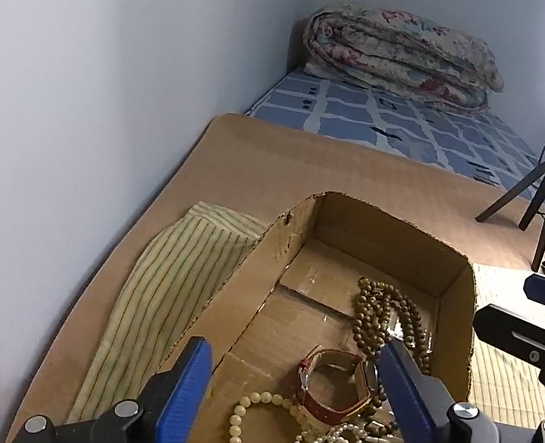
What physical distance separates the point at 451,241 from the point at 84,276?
17.52 inches

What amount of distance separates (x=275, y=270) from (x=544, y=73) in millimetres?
1812

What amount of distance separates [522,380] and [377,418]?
0.585 feet

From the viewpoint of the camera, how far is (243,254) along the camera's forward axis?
0.32 metres

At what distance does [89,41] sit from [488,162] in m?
0.89

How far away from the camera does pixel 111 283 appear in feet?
0.89

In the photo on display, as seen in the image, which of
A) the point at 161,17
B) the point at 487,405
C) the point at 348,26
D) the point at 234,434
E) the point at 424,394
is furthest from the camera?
the point at 348,26

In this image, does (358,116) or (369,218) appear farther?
(358,116)

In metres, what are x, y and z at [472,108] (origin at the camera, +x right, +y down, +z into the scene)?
(0.734, -0.446, 1.018)

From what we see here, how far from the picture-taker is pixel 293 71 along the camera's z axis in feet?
3.65

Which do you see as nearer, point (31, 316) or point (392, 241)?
point (31, 316)

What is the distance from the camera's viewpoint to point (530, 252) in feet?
1.36

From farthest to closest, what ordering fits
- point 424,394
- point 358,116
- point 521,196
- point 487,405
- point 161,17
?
point 358,116 > point 521,196 > point 161,17 > point 487,405 > point 424,394

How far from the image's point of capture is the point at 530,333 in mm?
103

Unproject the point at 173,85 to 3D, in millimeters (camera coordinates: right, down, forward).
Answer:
(-126, -175, 383)

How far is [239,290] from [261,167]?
26.9cm

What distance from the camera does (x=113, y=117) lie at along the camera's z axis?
285mm

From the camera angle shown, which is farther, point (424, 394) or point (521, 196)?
point (521, 196)

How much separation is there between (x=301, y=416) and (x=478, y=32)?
1649 mm

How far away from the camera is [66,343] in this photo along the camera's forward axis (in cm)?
21.8

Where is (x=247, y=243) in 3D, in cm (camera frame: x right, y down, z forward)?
(-2.5, 2.2, 33.2)

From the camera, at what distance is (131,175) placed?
34.4 cm

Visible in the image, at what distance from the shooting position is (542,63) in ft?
3.60
